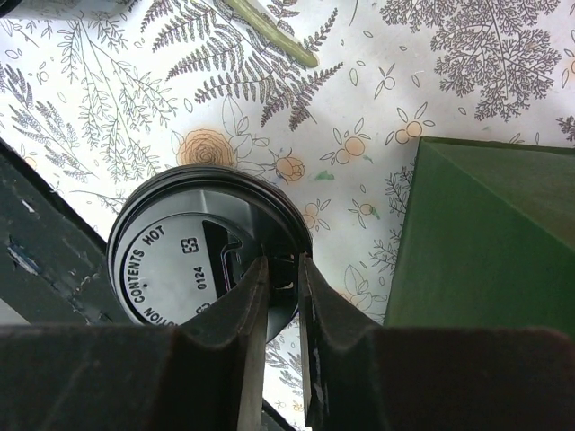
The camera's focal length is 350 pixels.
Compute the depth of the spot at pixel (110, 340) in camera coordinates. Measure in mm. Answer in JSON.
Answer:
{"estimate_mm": 34}
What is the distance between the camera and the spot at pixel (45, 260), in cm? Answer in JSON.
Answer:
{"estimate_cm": 29.7}
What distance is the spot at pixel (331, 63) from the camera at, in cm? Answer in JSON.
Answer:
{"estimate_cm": 20.6}
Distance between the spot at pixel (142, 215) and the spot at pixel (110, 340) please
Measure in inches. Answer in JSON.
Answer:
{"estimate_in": 4.4}
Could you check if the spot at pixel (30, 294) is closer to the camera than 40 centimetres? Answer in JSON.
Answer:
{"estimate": true}
